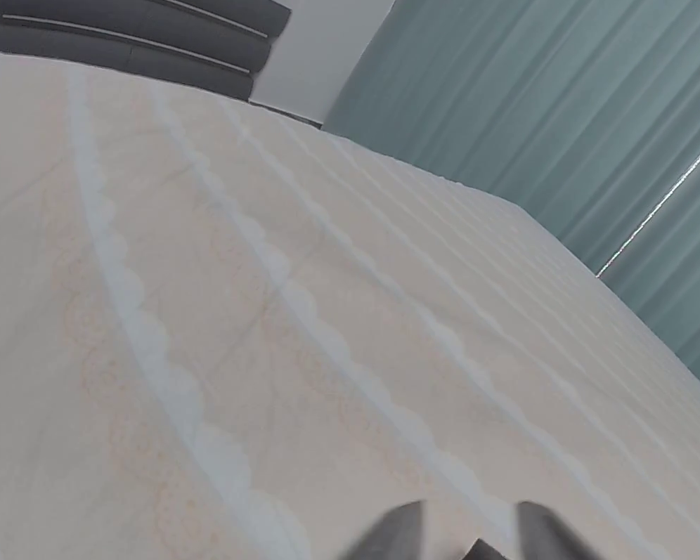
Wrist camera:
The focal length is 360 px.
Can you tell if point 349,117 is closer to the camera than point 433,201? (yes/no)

No.

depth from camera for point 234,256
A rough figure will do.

20 cm.

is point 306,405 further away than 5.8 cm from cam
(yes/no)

Yes.

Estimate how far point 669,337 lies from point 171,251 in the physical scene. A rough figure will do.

140 cm.

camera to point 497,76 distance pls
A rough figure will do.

138 cm.

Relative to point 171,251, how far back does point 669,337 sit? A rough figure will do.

74 cm.

